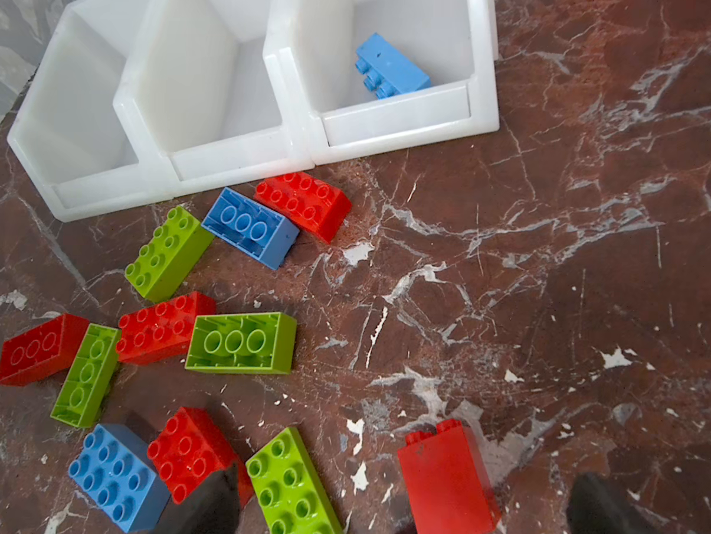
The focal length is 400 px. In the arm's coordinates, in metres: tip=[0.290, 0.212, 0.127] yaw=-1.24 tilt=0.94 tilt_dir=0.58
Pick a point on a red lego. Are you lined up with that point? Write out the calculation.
Red lego: pixel (446, 484)
Going straight down, the gripper lands at: (462, 476)
Offset right in the image: about -0.007 m
Offset up in the image: about -0.003 m
Image right, in the arm's axes = (cos(yaw), sin(yaw)) = (cos(-1.24), sin(-1.24)) = (0.325, -0.946)
Image up, in the arm's axes = (-sin(yaw), cos(yaw)) = (0.946, 0.325)
Move = offset right * image right + offset up * image up = -0.007 * (0.325, -0.946) + (-0.003) * (0.946, 0.325) = (-0.005, 0.006) m
New position = tip + move = (0.290, 0.212) + (-0.005, 0.006) = (0.285, 0.218) m
Length of the move = sqrt((-0.005)^2 + 0.006^2) = 0.008 m
Lined up (within 0.02 m)? 0.008 < 0.02, so yes
